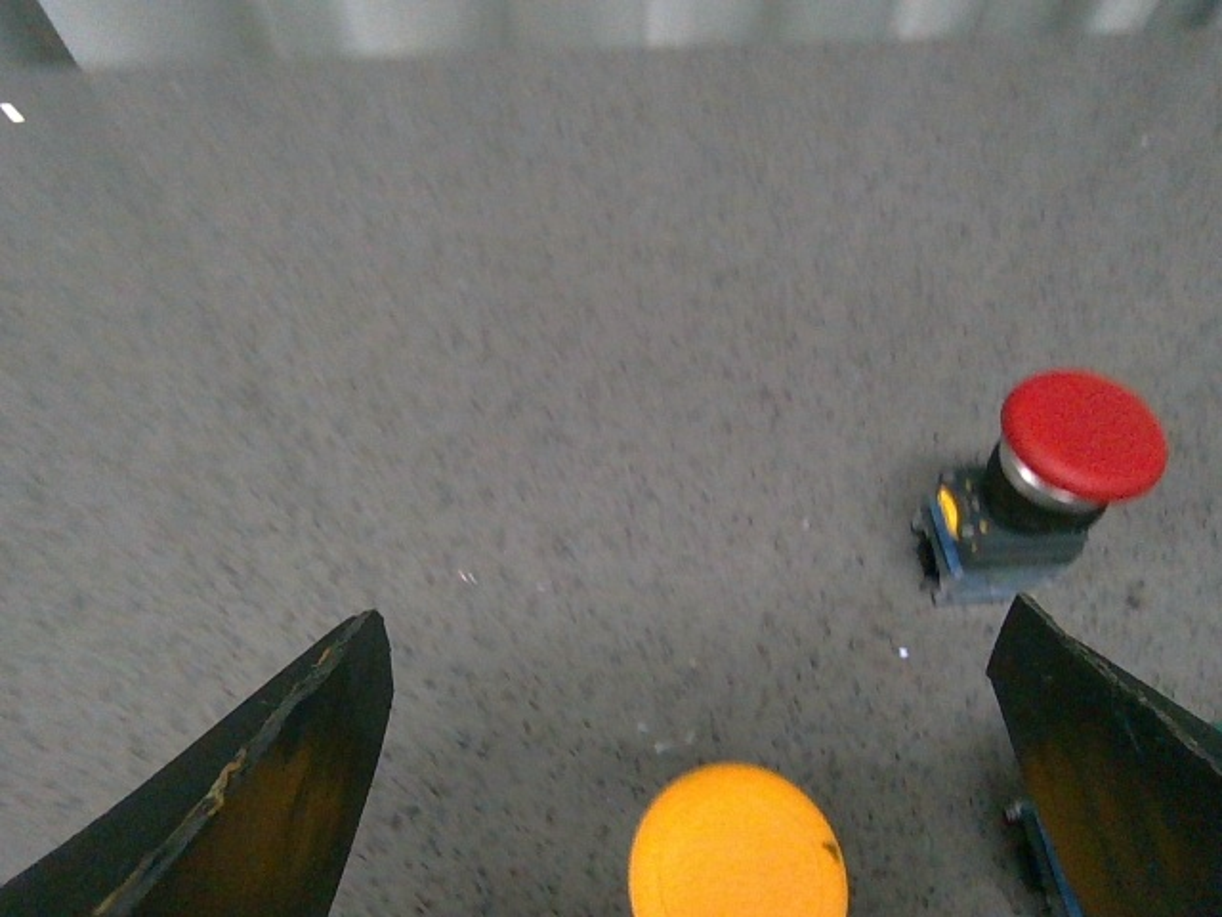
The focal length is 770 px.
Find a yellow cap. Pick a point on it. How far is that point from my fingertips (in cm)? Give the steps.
Where the fingertips would meet: at (677, 630), depth ≈ 10.2 cm
Yellow cap: at (732, 841), depth ≈ 13.5 cm
Forward = object depth − fingertip depth = 13.5 − 10.2 = 3.3 cm
Right of the fingertips ≈ 1.3 cm
Down from the fingertips ≈ 4.5 cm
Straight-line distance = √(forward² + right² + down²) = √(3.3² + 1.3² + 4.5²) = 5.7 cm
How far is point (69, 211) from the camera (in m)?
0.359
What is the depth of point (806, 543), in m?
0.254
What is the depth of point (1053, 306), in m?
0.316
